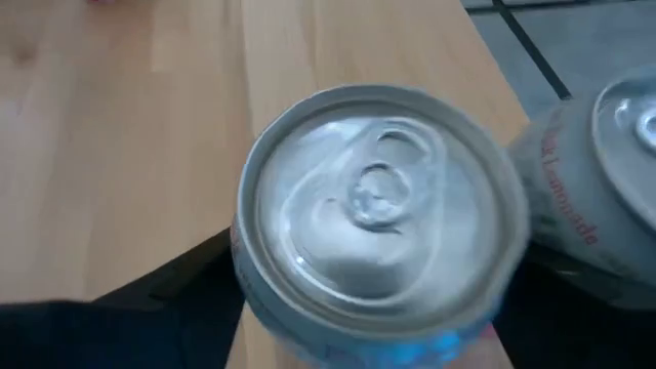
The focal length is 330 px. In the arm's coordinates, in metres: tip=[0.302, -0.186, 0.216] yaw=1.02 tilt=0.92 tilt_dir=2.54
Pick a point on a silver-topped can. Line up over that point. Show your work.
Silver-topped can: at (380, 205)
Going straight down, the gripper lands at: (361, 242)
Offset right in the picture ≈ -0.001 m
Offset up in the picture ≈ -0.004 m
Picture right, in the arm's axes = (cos(yaw), sin(yaw)) = (cos(1.02), sin(1.02)) = (0.523, 0.852)
Picture up, in the arm's axes = (-sin(yaw), cos(yaw)) = (-0.852, 0.523)
Move = offset right × picture right + offset up × picture up = -0.001 × (0.523, 0.852) + (-0.004) × (-0.852, 0.523) = (0.003, -0.003) m
New position = tip + move = (0.302, -0.186) + (0.003, -0.003) = (0.305, -0.189) m
Distance to move = √(0.003² + (-0.003)²) = 0.004 m
Lined up already (within 0.02 m)? 0.004 < 0.02, so yes
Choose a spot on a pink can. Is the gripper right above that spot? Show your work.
Pink can: at (604, 154)
Going straight down, the gripper lands at: (361, 242)
Offset right in the picture ≈ 0.056 m
Offset up in the picture ≈ 0.010 m
Picture right, in the arm's axes = (cos(yaw), sin(yaw)) = (cos(1.02), sin(1.02)) = (0.523, 0.852)
Picture up, in the arm's axes = (-sin(yaw), cos(yaw)) = (-0.852, 0.523)
Move = offset right × picture right + offset up × picture up = 0.056 × (0.523, 0.852) + 0.010 × (-0.852, 0.523) = (0.021, 0.053) m
New position = tip + move = (0.302, -0.186) + (0.021, 0.053) = (0.323, -0.133) m
Distance to move = √(0.021² + 0.053²) = 0.057 m
Lined up (within 0.02 m)? 0.057 ≥ 0.02, so no
